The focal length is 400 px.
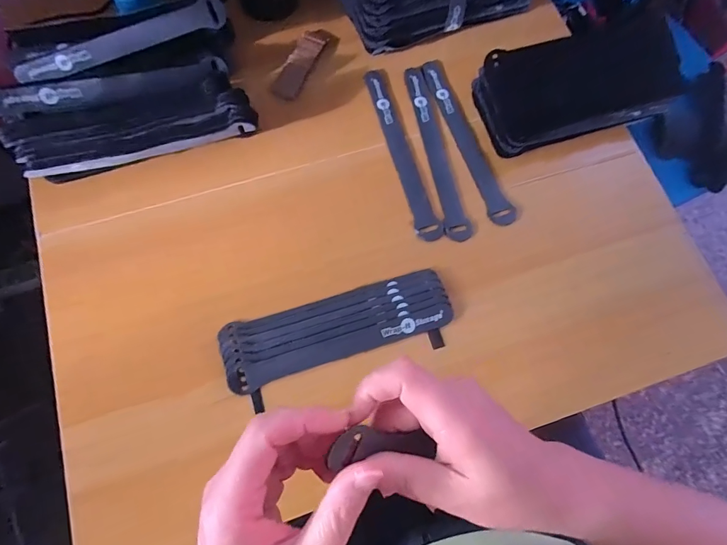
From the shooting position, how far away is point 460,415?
0.189 m

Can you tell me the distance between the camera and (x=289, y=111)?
0.433 metres

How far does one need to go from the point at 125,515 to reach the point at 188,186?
0.305 meters

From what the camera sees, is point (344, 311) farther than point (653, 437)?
No

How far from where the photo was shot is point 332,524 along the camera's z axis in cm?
17.2

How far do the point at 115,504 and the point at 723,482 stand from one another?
1.132 m

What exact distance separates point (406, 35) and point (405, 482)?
44.5cm

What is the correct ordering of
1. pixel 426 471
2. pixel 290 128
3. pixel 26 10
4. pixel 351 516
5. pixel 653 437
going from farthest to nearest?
pixel 653 437 > pixel 26 10 > pixel 290 128 > pixel 426 471 > pixel 351 516

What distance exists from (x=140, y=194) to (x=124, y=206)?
0.020 meters

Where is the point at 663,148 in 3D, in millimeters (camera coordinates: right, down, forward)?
(412, -171, 548)

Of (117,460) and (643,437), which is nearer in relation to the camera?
(117,460)

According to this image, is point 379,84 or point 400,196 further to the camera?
point 379,84

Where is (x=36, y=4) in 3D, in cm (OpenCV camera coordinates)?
(-40.7, -33.3, 49.4)

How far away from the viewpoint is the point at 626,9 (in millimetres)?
697

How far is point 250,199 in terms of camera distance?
1.364 ft

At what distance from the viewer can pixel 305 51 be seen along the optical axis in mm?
454

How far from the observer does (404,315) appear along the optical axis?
1.162ft

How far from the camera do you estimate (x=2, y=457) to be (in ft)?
2.144

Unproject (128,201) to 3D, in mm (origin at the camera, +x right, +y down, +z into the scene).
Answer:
(-243, -74, 413)

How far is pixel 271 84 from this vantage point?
0.440 m

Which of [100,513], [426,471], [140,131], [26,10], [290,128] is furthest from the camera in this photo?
[26,10]

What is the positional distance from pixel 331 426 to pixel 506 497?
0.088 m

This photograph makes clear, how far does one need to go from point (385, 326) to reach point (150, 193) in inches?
11.17
